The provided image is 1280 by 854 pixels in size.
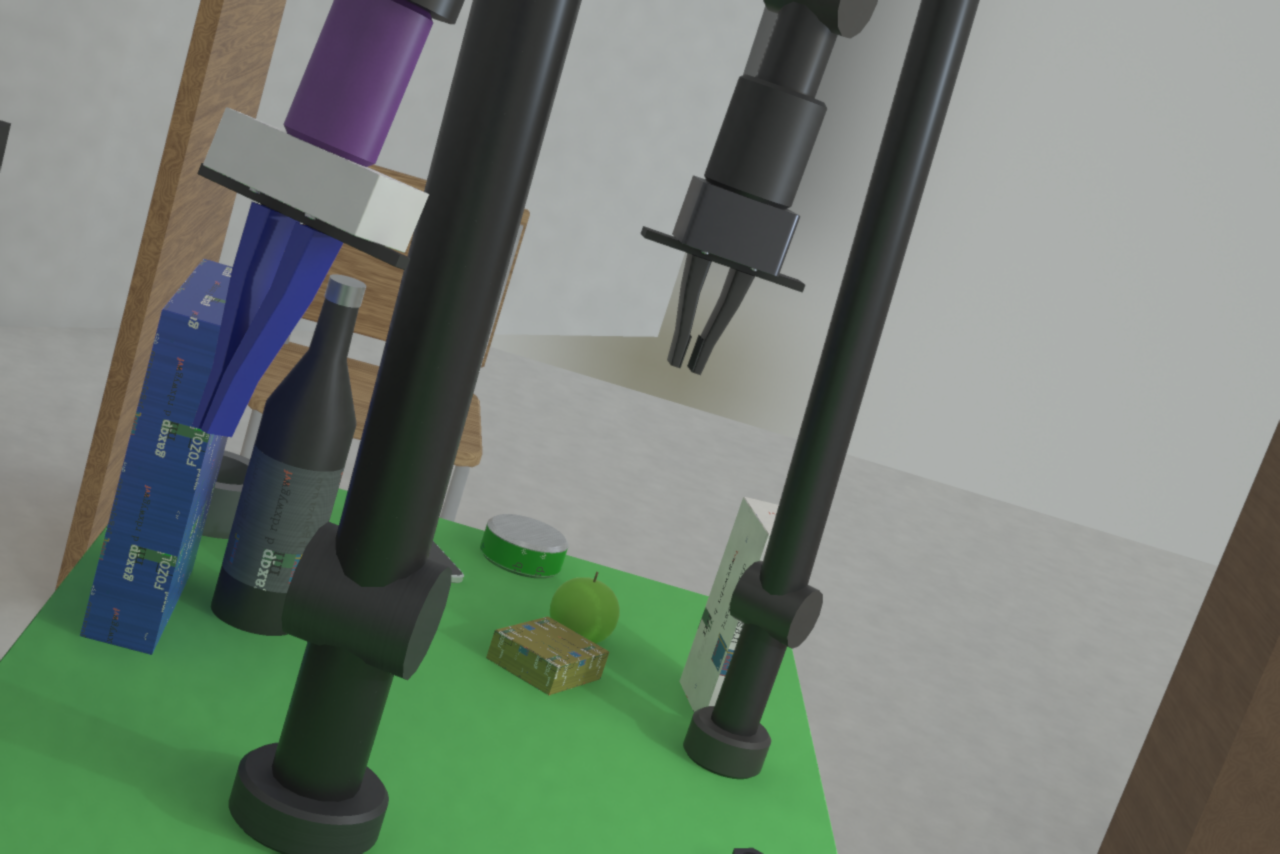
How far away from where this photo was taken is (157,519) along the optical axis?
4.815ft

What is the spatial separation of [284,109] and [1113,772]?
278.1cm

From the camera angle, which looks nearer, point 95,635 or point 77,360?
point 95,635

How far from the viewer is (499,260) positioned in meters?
1.18

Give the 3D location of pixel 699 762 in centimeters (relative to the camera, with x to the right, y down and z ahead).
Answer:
(5.0, 28.1, 161.3)

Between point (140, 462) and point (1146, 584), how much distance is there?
4869mm

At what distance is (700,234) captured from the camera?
1249 mm

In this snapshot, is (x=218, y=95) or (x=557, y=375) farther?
(x=557, y=375)

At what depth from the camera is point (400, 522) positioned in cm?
123.4

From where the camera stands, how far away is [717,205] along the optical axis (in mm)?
1246

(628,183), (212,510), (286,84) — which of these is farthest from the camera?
(628,183)

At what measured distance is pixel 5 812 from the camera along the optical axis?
1.23m

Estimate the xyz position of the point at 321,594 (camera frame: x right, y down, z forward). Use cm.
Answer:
(-20.7, 10.9, 125.2)

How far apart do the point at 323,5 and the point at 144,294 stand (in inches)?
84.60

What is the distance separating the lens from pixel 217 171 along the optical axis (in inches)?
34.02

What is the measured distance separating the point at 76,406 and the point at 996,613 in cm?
242.4

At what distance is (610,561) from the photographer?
4.60 meters

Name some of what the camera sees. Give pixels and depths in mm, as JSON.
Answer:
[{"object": "can", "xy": [524, 546], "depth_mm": 1896}, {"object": "box", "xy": [547, 655], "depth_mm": 1665}]
